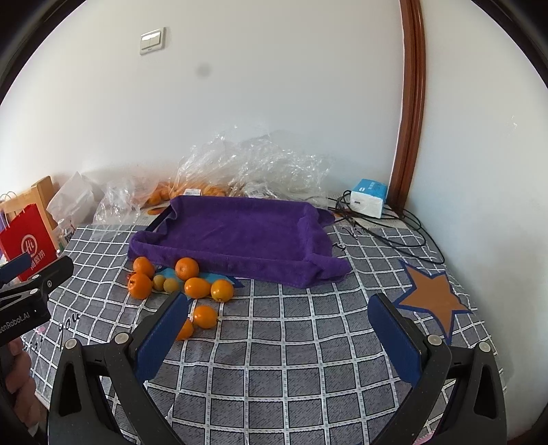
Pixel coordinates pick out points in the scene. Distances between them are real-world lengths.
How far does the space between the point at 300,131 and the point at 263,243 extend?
36.2 centimetres

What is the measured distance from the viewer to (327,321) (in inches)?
10.50

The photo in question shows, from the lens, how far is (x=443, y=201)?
435mm

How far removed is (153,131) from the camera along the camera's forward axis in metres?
0.518

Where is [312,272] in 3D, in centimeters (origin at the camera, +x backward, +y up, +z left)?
(-30.9, -5.9, -5.2)

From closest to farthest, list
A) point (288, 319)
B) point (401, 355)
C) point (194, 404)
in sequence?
1. point (401, 355)
2. point (194, 404)
3. point (288, 319)

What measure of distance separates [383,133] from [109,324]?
81.6 centimetres

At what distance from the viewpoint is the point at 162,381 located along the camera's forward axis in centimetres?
17.4

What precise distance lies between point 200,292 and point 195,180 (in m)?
0.374

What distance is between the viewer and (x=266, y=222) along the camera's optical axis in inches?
18.26

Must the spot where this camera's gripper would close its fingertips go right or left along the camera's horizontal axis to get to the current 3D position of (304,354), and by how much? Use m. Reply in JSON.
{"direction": "right", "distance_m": 0.031}

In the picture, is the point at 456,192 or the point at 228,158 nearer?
the point at 456,192

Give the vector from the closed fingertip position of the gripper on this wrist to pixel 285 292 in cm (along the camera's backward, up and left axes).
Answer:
(-18.0, -5.2, -1.0)

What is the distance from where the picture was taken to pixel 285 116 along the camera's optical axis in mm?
532

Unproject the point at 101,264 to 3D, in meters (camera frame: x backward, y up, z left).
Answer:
(-0.320, -0.063, 0.365)

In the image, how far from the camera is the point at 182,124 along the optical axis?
0.521m

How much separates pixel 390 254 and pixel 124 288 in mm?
507

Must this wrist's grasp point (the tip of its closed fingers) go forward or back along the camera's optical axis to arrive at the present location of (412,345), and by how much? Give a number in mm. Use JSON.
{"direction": "back", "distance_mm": 68}

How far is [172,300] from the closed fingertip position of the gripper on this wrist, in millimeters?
66

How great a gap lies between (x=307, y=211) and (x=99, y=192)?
787 mm

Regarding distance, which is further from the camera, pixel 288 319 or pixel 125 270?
pixel 125 270

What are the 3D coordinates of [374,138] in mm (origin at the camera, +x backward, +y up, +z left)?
(-567, 300, -304)

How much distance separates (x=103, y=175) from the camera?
56.8cm

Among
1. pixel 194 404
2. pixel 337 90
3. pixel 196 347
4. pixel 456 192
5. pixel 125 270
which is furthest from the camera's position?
pixel 337 90

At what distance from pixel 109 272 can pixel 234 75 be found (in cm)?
57.0

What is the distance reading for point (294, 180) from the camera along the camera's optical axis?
0.563 m

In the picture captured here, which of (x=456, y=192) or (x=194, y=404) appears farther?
(x=456, y=192)
